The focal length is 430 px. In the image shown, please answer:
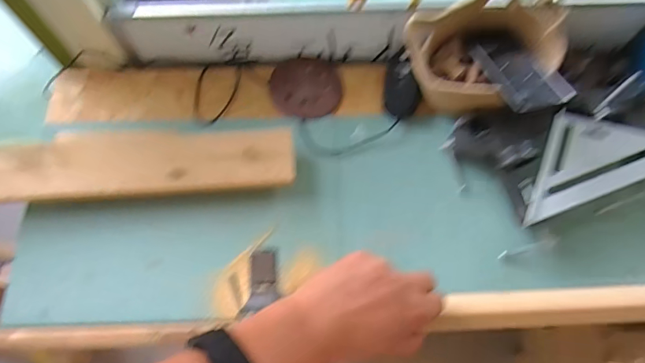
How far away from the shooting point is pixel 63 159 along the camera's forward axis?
622 mm

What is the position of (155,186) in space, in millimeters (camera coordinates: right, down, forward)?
(-228, 7, 594)

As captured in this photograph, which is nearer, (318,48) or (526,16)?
(526,16)

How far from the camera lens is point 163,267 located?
0.61 metres

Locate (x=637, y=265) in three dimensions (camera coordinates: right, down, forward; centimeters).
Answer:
(42.7, 11.3, 59.0)

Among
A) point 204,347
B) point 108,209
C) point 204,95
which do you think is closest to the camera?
point 204,347

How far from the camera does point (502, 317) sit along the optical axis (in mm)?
377

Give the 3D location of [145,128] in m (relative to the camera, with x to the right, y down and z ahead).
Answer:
(-0.272, -0.082, 0.667)

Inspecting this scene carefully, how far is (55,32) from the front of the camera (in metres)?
0.66

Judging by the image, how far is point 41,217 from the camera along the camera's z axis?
58.7 centimetres

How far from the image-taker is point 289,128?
66.6cm

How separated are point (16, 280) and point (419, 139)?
23.21 inches

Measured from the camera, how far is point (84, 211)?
1.934 feet

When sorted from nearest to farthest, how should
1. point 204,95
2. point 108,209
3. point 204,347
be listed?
point 204,347, point 108,209, point 204,95

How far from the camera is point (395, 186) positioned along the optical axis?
0.64m

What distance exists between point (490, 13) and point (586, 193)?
0.931 feet

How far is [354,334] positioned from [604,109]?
1.780 feet

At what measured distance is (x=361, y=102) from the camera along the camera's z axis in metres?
0.69

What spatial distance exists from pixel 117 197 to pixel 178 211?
0.08 m

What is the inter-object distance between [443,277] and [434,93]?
262 mm

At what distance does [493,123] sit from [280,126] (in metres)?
0.31

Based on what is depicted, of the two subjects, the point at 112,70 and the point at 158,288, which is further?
the point at 112,70

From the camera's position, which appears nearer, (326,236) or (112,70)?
(326,236)
